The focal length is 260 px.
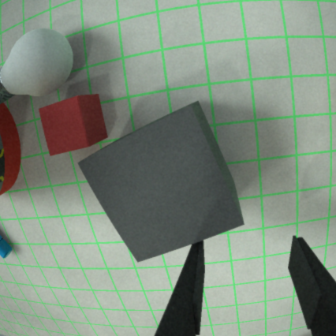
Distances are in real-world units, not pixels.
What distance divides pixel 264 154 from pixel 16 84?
0.119 m

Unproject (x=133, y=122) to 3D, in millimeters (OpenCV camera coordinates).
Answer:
(-17, -22, 123)

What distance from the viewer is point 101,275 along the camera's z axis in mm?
155

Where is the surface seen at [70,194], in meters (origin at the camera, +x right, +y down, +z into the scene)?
(-0.056, 0.015, 0.140)

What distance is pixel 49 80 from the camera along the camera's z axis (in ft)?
0.326

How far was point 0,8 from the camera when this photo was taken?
11.5 cm

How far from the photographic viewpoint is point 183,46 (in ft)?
0.356

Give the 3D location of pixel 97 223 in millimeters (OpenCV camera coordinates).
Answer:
(-41, 31, 143)

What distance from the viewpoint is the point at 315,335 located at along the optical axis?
0.056 m

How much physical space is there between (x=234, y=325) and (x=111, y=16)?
201 millimetres

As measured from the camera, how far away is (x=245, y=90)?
110 millimetres

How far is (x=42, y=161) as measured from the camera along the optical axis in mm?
138

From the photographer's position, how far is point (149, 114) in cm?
12.0

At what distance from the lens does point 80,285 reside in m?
0.162
